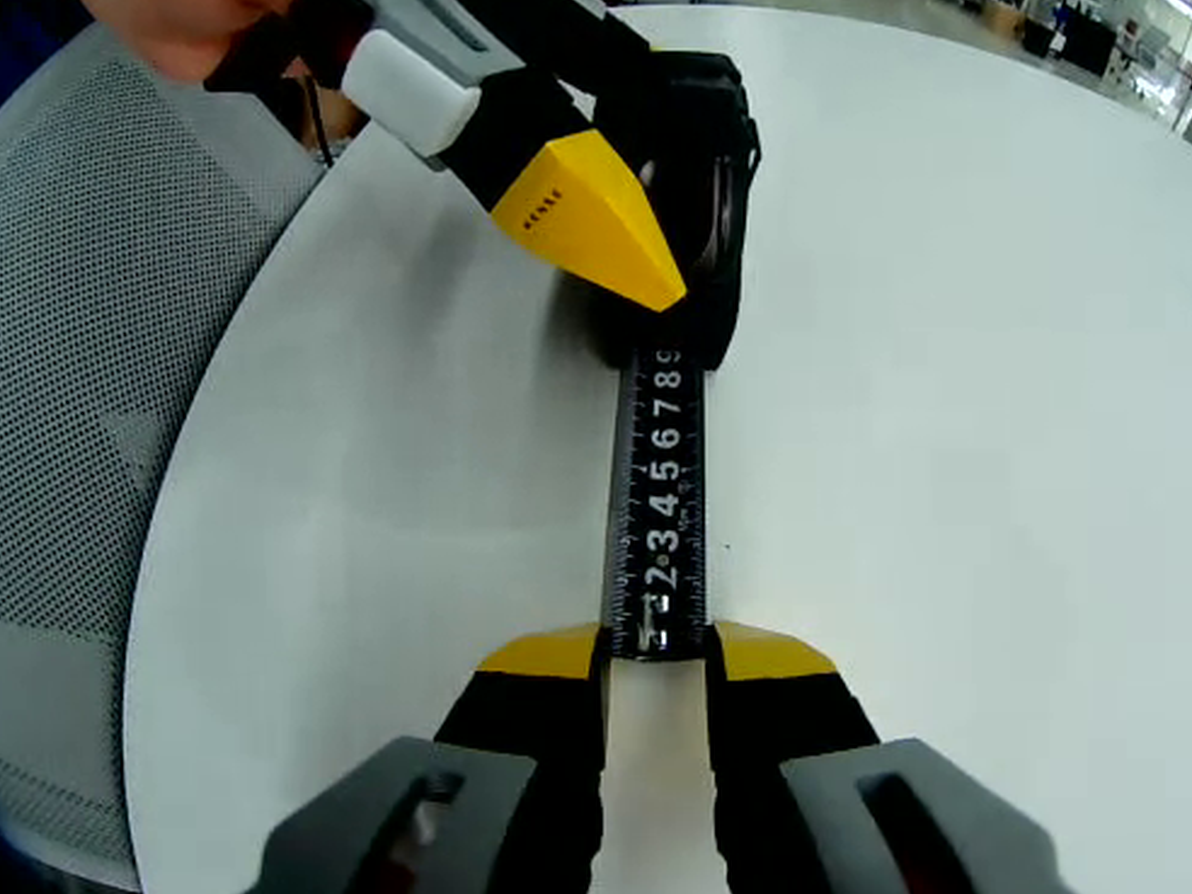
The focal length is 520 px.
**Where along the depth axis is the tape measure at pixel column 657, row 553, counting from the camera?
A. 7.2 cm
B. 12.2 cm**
B

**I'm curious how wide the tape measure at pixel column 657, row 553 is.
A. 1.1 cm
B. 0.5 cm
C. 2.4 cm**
C

